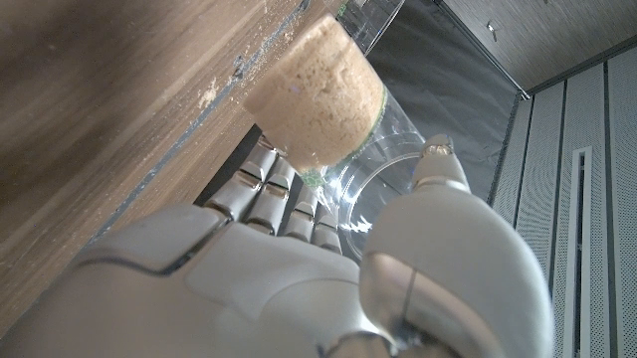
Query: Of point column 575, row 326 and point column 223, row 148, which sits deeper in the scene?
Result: point column 575, row 326
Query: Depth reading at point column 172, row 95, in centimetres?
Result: 18.3cm
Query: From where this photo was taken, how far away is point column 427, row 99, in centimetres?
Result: 82.4cm
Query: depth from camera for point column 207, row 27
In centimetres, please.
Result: 17.1cm
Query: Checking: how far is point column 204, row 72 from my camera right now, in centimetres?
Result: 20.6cm
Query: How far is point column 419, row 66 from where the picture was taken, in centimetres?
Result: 83.5cm
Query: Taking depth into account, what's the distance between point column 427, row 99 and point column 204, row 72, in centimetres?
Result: 82.0cm
